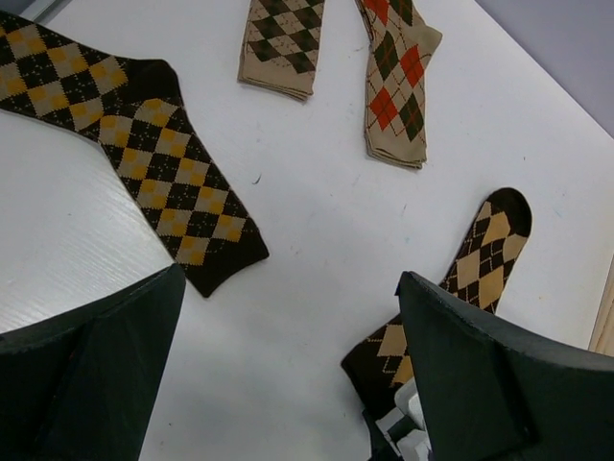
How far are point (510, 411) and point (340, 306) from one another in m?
0.311

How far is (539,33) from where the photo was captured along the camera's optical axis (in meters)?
0.488

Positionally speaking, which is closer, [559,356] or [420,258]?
[559,356]

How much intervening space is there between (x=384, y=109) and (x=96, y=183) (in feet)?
0.965

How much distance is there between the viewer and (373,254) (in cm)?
39.6

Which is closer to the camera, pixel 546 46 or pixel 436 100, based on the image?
pixel 436 100

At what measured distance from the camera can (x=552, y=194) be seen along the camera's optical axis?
0.498 meters

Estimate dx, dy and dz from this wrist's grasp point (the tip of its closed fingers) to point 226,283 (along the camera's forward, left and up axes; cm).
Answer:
(19.2, 6.6, -2.8)

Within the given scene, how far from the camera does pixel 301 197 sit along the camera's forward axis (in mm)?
375

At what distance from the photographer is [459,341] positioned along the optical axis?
9.2 centimetres

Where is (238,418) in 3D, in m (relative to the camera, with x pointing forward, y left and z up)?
(0.331, 0.060, -0.164)

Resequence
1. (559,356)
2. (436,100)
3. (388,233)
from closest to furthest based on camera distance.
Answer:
(559,356), (388,233), (436,100)

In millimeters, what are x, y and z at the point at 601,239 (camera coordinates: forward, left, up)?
(522, -415, -9)

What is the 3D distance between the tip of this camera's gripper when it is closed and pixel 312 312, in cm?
22.5

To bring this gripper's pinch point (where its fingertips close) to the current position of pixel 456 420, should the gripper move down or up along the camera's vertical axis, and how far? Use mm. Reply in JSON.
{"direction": "down", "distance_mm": 29}

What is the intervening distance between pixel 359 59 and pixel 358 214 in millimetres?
176

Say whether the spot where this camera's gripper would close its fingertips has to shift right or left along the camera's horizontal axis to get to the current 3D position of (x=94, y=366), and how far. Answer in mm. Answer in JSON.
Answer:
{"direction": "left", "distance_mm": 44}

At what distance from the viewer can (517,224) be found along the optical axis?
1.476 feet

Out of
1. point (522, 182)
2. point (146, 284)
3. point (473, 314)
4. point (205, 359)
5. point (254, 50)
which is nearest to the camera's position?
point (473, 314)

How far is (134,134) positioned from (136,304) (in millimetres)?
253

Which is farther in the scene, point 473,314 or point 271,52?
point 271,52

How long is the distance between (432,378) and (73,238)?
0.983 feet

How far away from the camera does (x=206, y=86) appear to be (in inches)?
13.95

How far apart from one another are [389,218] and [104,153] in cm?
28.3

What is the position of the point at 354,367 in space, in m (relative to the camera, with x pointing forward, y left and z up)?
(0.369, -0.048, -0.132)

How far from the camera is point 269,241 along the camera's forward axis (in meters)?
0.359

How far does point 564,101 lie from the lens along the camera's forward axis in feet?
1.737
